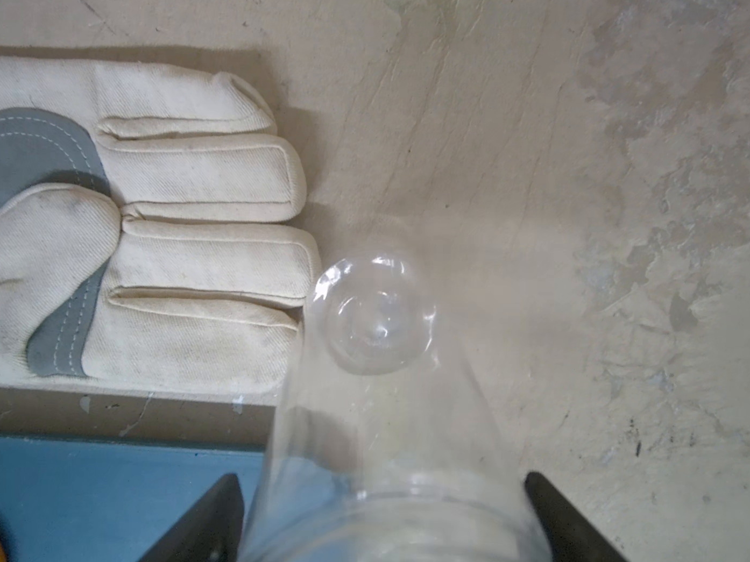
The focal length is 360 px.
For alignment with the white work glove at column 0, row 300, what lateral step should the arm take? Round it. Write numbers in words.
Sixteen centimetres left.
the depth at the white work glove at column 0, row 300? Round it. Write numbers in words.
Fifteen centimetres.
